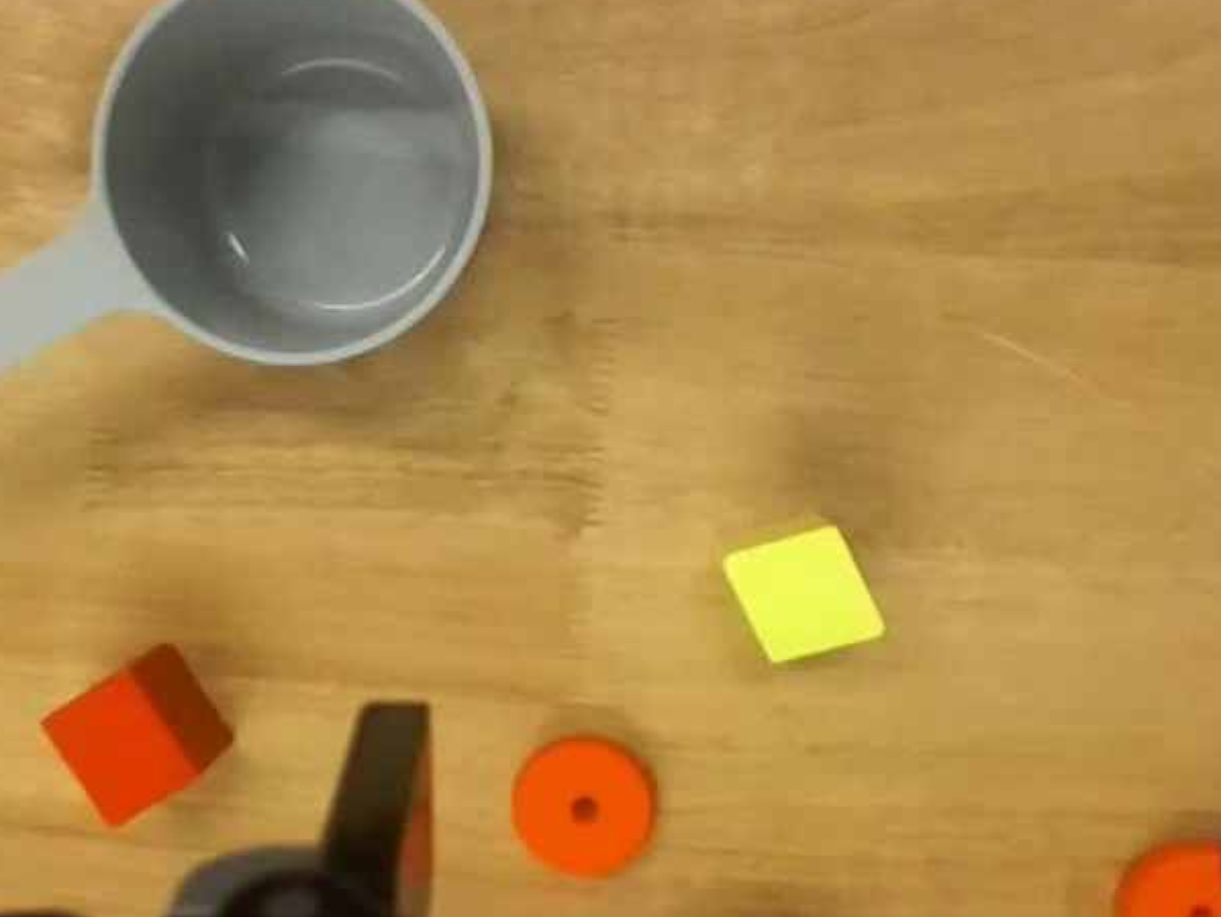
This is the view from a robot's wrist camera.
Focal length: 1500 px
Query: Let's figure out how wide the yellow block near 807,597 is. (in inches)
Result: About 1.2 in.
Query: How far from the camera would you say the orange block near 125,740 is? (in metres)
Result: I'd say 0.366 m.
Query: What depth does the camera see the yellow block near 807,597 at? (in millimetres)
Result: Roughly 350 mm from the viewpoint.
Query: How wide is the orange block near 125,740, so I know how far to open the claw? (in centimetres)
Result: I'd estimate 3.9 cm.
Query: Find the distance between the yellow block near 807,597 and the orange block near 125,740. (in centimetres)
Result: Straight line: 16.8 cm.
